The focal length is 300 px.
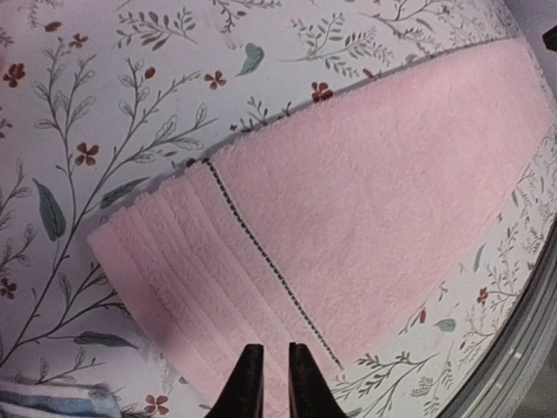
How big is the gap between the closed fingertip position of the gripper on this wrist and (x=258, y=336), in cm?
6.1

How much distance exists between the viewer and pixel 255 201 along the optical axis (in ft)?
0.520

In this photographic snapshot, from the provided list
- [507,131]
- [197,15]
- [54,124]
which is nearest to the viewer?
[54,124]

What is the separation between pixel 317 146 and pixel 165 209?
0.094 meters

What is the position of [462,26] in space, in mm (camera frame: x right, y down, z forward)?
(226, -215, 265)

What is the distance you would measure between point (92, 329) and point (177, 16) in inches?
7.47

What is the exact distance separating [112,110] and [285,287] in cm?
13.6

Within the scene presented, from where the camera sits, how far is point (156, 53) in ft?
0.490

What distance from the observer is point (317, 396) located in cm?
6.2

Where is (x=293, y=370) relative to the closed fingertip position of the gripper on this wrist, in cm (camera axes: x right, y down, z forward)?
(0.5, -0.5, -1.8)

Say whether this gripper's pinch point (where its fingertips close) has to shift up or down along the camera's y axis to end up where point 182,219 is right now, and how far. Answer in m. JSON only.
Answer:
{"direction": "up", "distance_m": 0.044}

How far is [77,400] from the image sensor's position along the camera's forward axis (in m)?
0.113

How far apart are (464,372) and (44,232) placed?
13.20 inches

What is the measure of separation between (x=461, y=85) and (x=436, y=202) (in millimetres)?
135

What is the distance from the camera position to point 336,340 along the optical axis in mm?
166

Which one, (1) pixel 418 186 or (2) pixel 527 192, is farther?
(2) pixel 527 192

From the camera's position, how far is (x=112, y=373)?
124 millimetres

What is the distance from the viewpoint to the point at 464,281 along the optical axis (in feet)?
0.690

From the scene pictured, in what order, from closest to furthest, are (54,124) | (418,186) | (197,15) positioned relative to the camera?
(54,124) < (197,15) < (418,186)

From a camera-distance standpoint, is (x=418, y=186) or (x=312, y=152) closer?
(x=312, y=152)

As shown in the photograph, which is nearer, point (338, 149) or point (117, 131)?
point (117, 131)

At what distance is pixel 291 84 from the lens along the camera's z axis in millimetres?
175

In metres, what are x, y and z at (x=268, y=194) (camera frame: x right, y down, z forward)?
(-0.004, -0.006, 0.162)

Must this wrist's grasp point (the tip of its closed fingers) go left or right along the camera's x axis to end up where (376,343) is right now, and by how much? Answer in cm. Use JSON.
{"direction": "right", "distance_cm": 6.7}

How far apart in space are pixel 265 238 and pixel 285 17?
0.497 ft

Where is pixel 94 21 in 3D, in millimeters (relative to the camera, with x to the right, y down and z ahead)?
(-114, -115, 138)

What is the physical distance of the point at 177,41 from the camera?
0.507 ft
